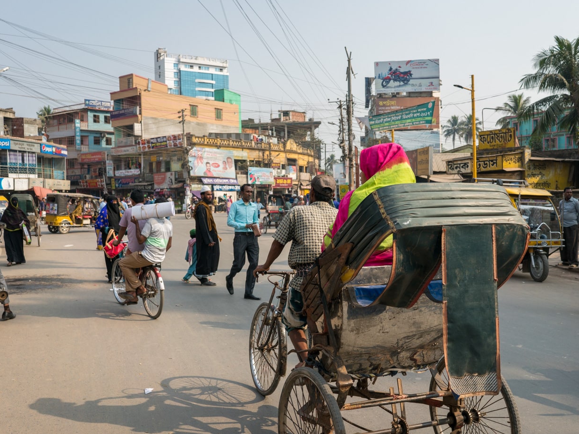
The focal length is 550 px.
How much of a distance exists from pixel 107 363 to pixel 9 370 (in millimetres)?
897

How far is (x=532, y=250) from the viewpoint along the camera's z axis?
10.9m

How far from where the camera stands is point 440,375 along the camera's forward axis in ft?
11.1

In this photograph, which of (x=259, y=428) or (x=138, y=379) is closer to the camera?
(x=259, y=428)

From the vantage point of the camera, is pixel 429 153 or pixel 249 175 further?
pixel 249 175

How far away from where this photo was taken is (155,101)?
64.5 meters

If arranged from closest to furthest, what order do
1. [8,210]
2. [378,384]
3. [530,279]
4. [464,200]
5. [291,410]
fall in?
[464,200] < [291,410] < [378,384] < [530,279] < [8,210]

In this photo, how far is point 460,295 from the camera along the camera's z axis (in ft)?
8.30

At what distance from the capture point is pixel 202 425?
3980mm

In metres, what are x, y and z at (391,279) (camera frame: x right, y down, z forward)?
(0.47, 0.29, 2.52)

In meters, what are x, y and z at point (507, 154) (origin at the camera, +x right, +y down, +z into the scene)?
(9.81, -2.81, 24.50)

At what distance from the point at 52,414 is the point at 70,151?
65.5 m

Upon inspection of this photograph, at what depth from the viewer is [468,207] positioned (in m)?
2.58

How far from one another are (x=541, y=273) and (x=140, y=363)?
8.29 metres

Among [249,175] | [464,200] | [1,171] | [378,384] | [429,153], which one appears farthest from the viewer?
[249,175]

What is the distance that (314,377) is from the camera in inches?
113

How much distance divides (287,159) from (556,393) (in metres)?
60.4

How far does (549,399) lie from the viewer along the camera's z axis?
4.37m

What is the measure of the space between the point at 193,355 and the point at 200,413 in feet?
5.04

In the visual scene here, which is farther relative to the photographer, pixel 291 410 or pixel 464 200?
pixel 291 410

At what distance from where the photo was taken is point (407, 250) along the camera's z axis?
252 centimetres

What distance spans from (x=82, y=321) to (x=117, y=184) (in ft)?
181

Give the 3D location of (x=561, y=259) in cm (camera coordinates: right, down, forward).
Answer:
(658, 103, 1318)
